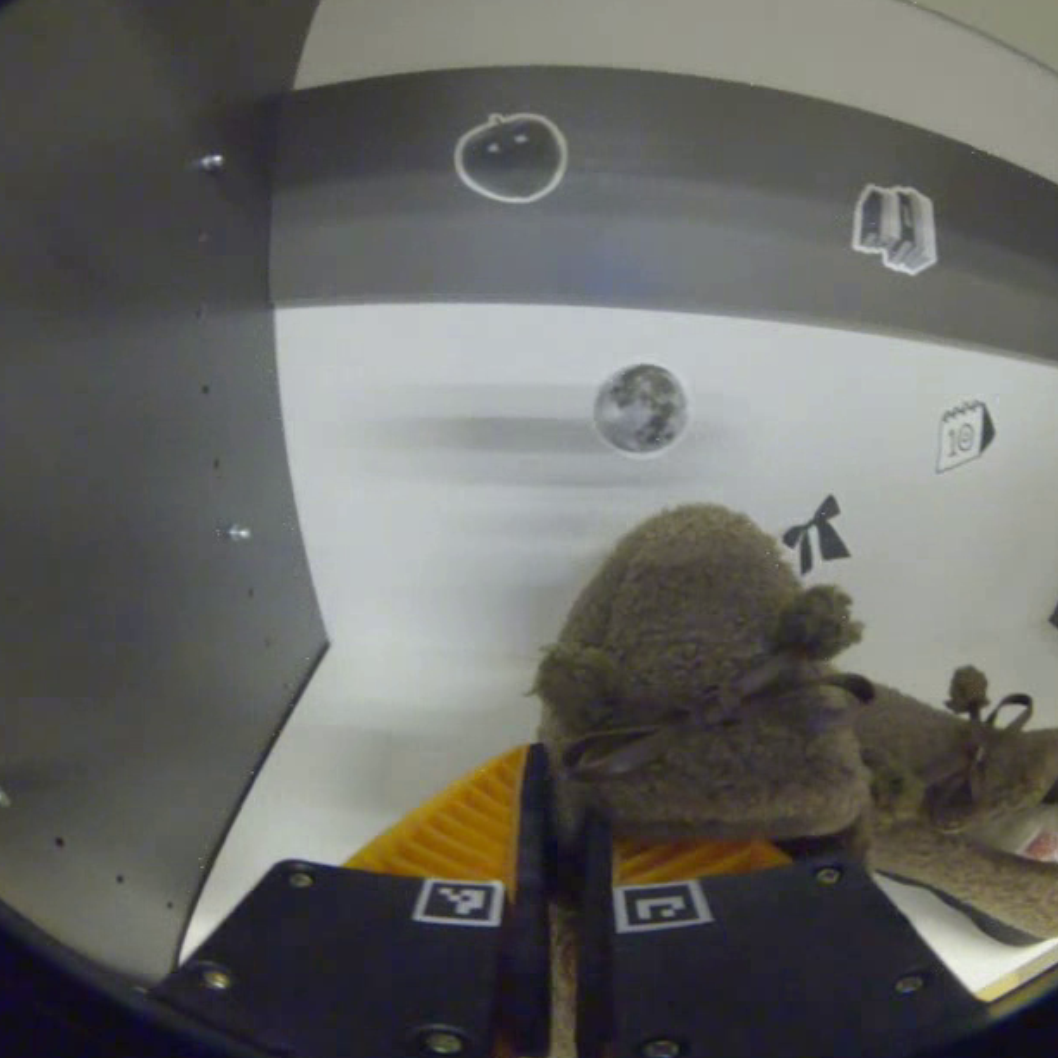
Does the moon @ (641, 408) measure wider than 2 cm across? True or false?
True.
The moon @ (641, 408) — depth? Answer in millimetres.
Around 229 mm.
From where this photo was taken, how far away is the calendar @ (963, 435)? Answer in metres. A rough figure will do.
Around 0.23 m.
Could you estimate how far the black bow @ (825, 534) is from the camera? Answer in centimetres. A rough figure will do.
Around 25 cm.
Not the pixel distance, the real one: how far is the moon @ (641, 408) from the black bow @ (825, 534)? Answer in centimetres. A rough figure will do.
Around 12 cm.
